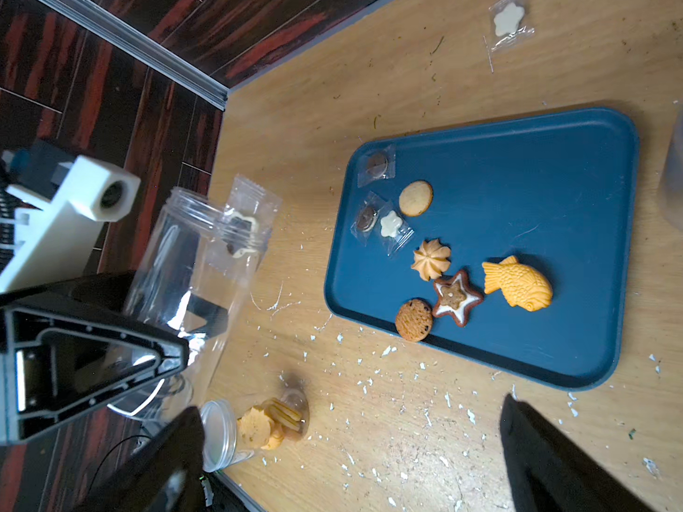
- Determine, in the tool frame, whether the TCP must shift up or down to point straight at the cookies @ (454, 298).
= down
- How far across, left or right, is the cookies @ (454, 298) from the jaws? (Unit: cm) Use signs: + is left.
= -9.9
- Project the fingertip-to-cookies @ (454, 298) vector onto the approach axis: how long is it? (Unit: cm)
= 18.7
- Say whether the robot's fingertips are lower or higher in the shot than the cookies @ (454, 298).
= lower
